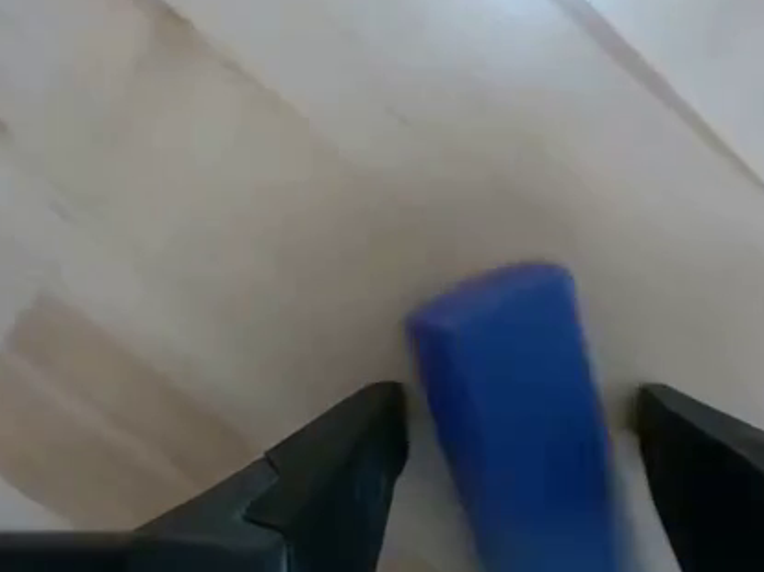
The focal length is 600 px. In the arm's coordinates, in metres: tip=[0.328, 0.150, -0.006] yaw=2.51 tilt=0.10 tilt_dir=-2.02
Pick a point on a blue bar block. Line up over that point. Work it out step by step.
Blue bar block: pixel (510, 403)
Spot straight below the gripper: (526, 404)
Error right in the image ~ -0.004 m
Error up in the image ~ 0.005 m
Image right, in the arm's axes = (cos(yaw), sin(yaw)) = (cos(2.51), sin(2.51)) = (-0.807, 0.590)
Image up, in the arm's axes = (-sin(yaw), cos(yaw)) = (-0.590, -0.807)
Move = error right * image right + error up * image up = -0.004 * (-0.807, 0.590) + 0.005 * (-0.590, -0.807) = (0.000, -0.006) m
Target = tip + move = (0.328, 0.150) + (0.000, -0.006) = (0.328, 0.144) m
Distance to move = sqrt(0.000**2 + (-0.006)**2) = 0.006 m
Lined up already (within 0.02 m)? 0.006 < 0.02, so yes
